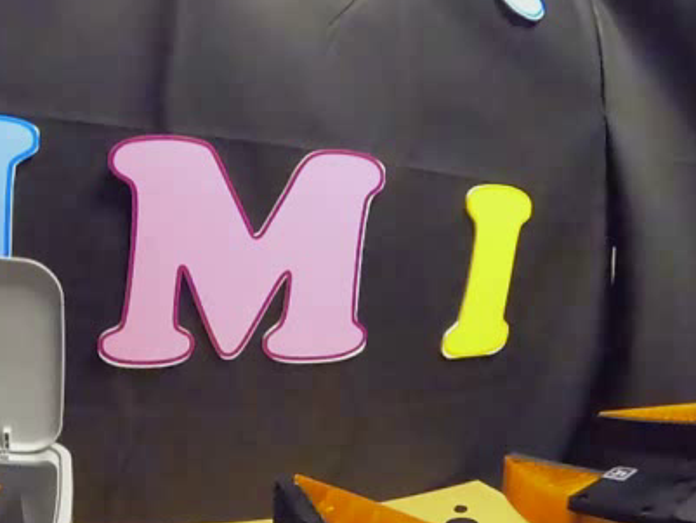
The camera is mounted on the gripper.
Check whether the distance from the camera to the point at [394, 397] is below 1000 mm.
yep
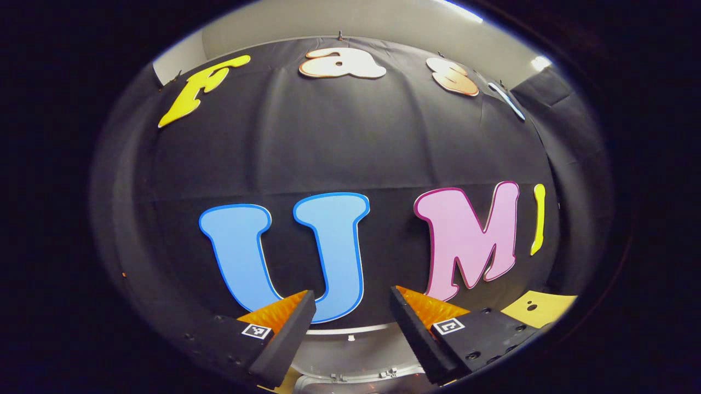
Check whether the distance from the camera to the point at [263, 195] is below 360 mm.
yep
